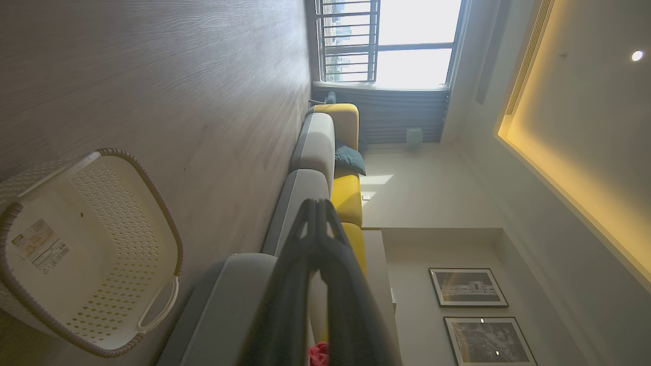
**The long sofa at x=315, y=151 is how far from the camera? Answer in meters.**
I'd estimate 2.06 meters.

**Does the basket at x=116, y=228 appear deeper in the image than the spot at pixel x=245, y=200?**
No

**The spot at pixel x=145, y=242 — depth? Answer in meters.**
I'd estimate 0.50 meters.

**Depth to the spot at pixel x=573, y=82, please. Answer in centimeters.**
I'd estimate 221 centimeters.

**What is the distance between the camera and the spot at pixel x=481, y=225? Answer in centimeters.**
237 centimeters, roughly.

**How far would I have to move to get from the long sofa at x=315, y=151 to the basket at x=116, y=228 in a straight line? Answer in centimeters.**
The distance is about 165 centimeters.

